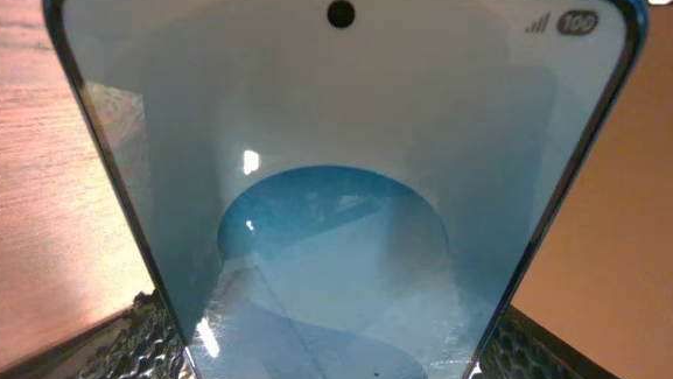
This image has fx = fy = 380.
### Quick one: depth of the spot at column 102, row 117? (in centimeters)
The camera is 6.1 cm from the spot at column 102, row 117.

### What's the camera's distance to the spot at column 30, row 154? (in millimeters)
I'd say 126 mm.

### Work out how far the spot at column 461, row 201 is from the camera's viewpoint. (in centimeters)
It's roughly 6.8 cm from the lens.

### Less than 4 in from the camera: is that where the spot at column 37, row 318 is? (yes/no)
No.

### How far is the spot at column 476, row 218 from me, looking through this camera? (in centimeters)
Close to 7.1 cm.

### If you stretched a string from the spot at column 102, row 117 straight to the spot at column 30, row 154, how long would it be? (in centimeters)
roughly 9.2 cm

